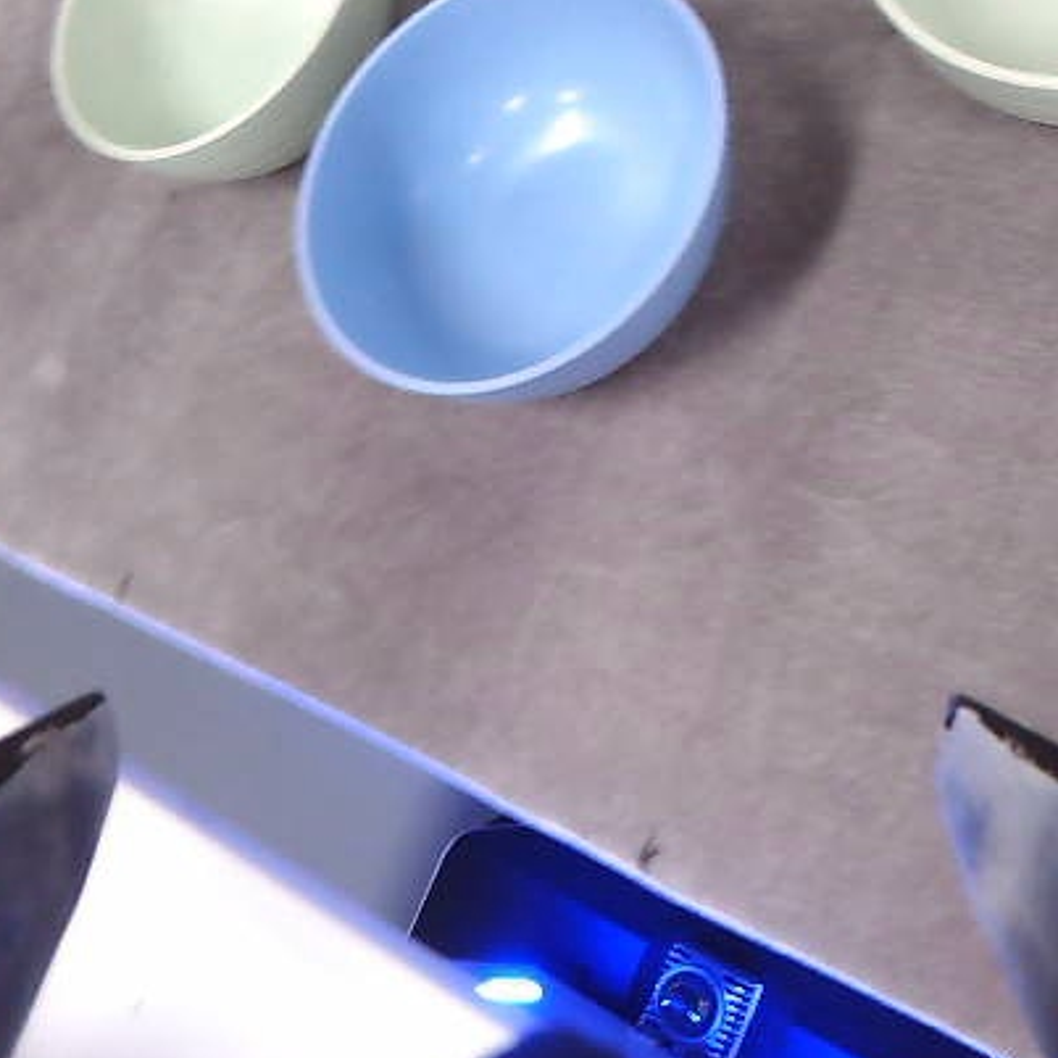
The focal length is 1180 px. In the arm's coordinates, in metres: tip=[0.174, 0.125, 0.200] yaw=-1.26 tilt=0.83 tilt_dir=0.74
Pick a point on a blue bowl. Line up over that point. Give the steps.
Blue bowl: pixel (509, 211)
Where the gripper would land: (839, 857)
Gap right in the image ≈ -0.091 m
Gap up in the image ≈ 0.209 m
Image right, in the arm's axes = (cos(yaw), sin(yaw)) = (cos(-1.26), sin(-1.26)) = (0.306, -0.952)
Image up, in the arm's axes = (-sin(yaw), cos(yaw)) = (0.952, 0.306)
Move = gap right × image right + gap up × image up = -0.091 × (0.306, -0.952) + 0.209 × (0.952, 0.306) = (0.171, 0.151) m
New position = tip + move = (0.174, 0.125) + (0.171, 0.151) = (0.345, 0.276) m
Length of the move = √(0.171² + 0.151²) = 0.228 m
Lined up before the move (within 0.02 m)? 0.228 ≥ 0.02, so no
